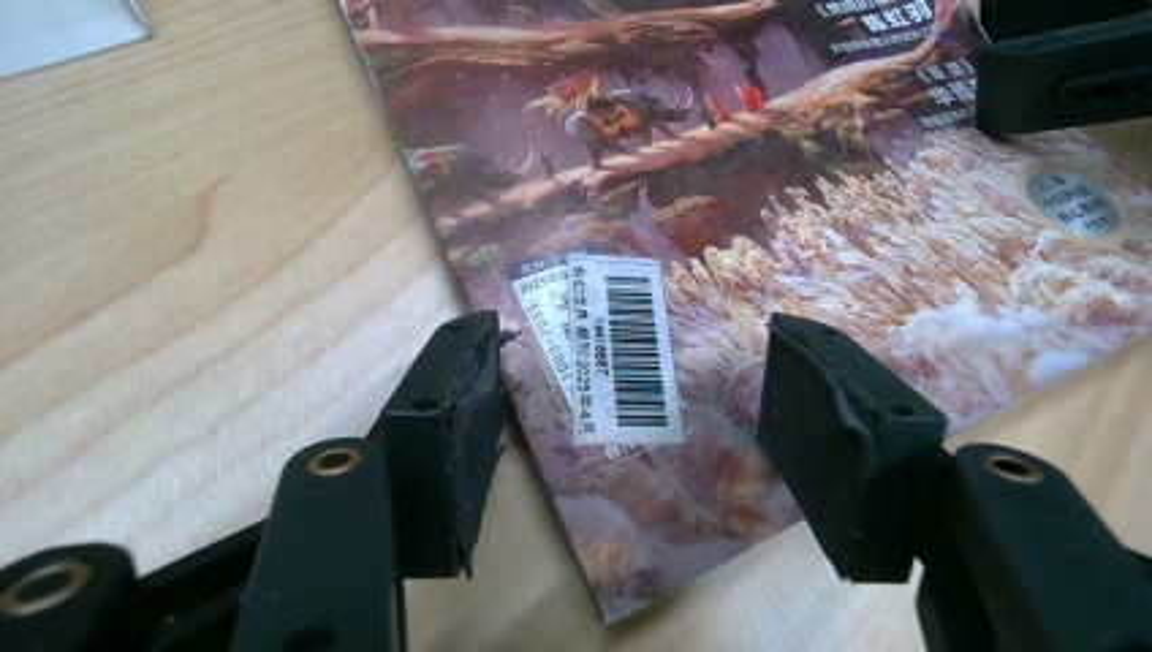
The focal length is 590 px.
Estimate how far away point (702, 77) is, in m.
0.153
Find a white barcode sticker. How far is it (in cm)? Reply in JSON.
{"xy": [626, 397], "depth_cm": 9.5}
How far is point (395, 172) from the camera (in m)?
0.132
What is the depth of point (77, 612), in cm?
4.9
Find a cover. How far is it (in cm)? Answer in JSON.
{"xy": [737, 142], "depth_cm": 13.9}
